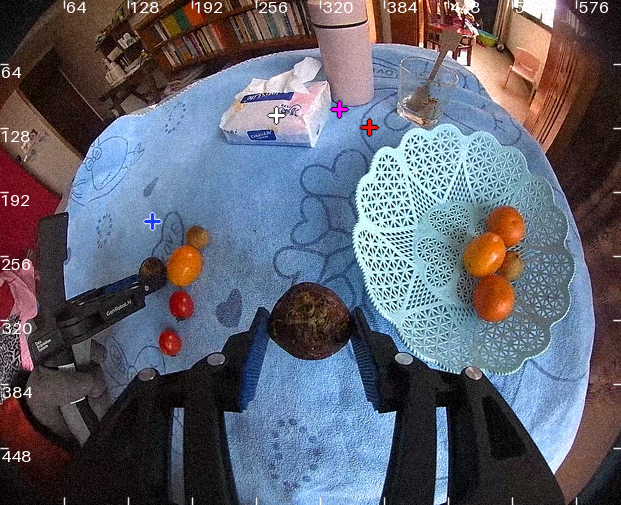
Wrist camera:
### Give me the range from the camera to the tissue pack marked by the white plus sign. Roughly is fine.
23 centimetres.

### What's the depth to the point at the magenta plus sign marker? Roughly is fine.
28 centimetres.

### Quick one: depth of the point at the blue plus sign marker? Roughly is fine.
28 centimetres.

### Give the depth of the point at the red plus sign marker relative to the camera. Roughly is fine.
25 centimetres.

